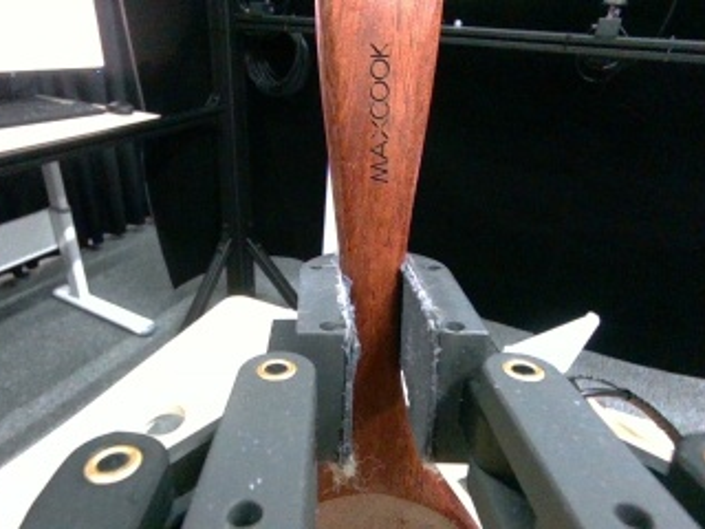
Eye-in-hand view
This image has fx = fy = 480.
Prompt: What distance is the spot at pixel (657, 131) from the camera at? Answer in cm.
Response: 111 cm

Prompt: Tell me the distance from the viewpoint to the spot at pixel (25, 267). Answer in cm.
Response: 202 cm

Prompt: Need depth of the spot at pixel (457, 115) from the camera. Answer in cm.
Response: 124 cm

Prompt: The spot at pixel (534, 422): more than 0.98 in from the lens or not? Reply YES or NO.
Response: YES

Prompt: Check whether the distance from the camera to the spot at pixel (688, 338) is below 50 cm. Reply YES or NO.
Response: NO

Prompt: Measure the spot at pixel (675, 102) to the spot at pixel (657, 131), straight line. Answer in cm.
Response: 6 cm

